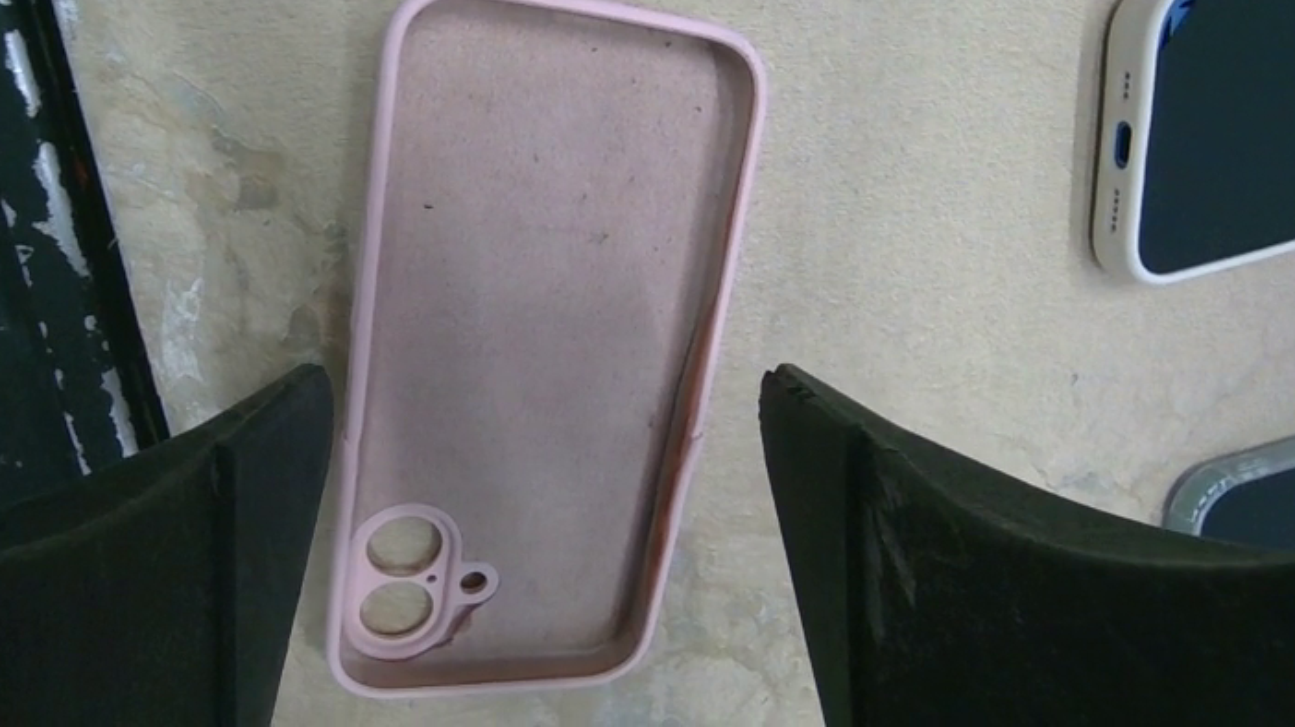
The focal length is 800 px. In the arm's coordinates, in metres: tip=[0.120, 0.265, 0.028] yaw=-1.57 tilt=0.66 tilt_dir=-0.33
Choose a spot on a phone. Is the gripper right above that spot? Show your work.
Phone: pixel (1211, 95)
Going straight down, the gripper lands at: (521, 339)
Gap right in the picture ≈ 0.163 m
Gap up in the picture ≈ 0.051 m
Picture right, in the arm's axes = (cos(yaw), sin(yaw)) = (cos(-1.57), sin(-1.57)) = (0.001, -1.000)
Picture up, in the arm's axes = (-sin(yaw), cos(yaw)) = (1.000, 0.001)
Move = gap right × picture right + gap up × picture up = 0.163 × (0.001, -1.000) + 0.051 × (1.000, 0.001) = (0.051, -0.163) m
Target = tip + move = (0.120, 0.265) + (0.051, -0.163) = (0.171, 0.102) m
Length of the move = √(0.051² + (-0.163)²) = 0.171 m
Lined up (within 0.02 m)? 0.171 ≥ 0.02, so no
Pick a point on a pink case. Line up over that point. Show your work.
Pink case: pixel (570, 107)
Going straight down, the gripper lands at: (521, 339)
Gap right in the picture ≈ 0.010 m
Gap up in the picture ≈ 0.048 m
Picture right, in the arm's axes = (cos(yaw), sin(yaw)) = (cos(-1.57), sin(-1.57)) = (0.001, -1.000)
Picture up, in the arm's axes = (-sin(yaw), cos(yaw)) = (1.000, 0.001)
Move = gap right × picture right + gap up × picture up = 0.010 × (0.001, -1.000) + 0.048 × (1.000, 0.001) = (0.048, -0.010) m
Target = tip + move = (0.120, 0.265) + (0.048, -0.010) = (0.168, 0.255) m
Length of the move = √(0.048² + (-0.010)²) = 0.049 m
Lined up before the move (within 0.02 m)? 0.049 ≥ 0.02, so no
